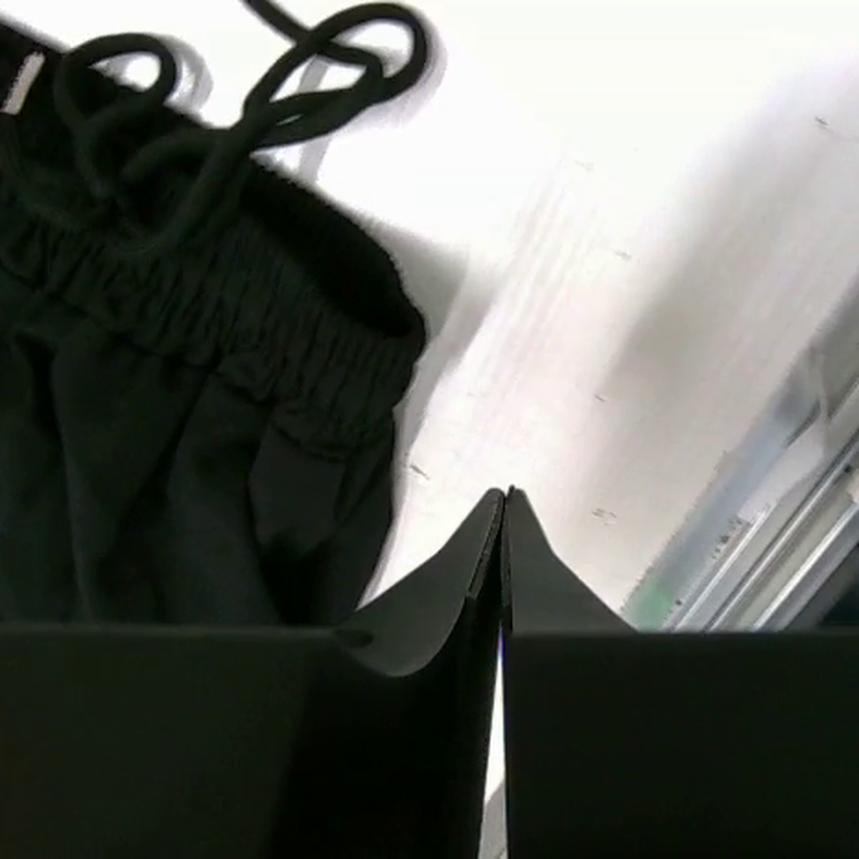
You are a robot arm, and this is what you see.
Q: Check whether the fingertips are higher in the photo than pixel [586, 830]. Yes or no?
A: Yes.
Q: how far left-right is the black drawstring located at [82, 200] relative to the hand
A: Left 103 mm.
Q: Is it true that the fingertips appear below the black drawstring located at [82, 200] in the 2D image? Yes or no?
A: Yes.
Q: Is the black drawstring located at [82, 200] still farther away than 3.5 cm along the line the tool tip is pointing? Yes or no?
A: Yes.
